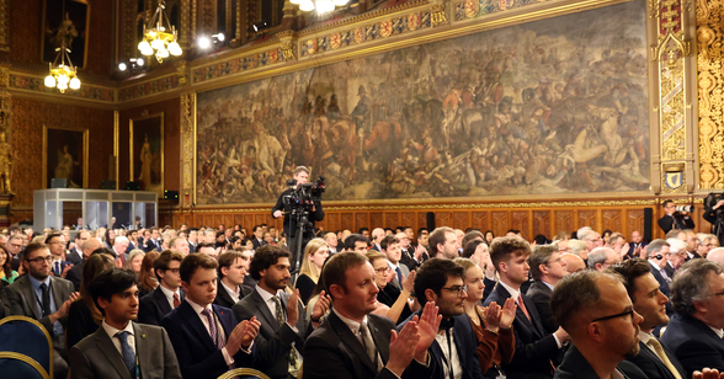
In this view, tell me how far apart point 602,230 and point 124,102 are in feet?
60.0

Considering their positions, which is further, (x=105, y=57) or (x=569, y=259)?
(x=105, y=57)

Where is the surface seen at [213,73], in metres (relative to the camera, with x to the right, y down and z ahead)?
(-4.78, -3.76, 20.07)

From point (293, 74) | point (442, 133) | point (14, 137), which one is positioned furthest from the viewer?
point (14, 137)

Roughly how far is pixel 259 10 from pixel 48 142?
9321 mm

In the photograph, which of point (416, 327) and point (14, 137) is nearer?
point (416, 327)

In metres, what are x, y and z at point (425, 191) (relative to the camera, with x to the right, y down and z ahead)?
(1.56, 0.05, 15.09)

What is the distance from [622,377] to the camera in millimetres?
2472

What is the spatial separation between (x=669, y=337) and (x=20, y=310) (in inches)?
199

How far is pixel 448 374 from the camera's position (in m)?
3.37

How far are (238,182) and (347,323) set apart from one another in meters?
16.9

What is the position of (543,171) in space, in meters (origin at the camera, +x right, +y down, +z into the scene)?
(3.94, -0.39, 13.24)

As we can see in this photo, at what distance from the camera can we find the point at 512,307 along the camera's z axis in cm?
367

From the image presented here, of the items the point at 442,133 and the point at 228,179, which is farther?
the point at 228,179

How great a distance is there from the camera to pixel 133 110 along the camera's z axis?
2321cm

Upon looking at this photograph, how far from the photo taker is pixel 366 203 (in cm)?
1624

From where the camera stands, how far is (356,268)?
9.77 feet

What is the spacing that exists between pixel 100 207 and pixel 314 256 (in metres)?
17.0

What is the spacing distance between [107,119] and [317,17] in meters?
10.6

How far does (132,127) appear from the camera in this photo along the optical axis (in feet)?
76.1

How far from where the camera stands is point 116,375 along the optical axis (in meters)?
3.20

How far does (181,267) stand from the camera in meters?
4.05

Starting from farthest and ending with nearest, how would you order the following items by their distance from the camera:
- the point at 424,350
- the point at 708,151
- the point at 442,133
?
the point at 442,133 → the point at 708,151 → the point at 424,350
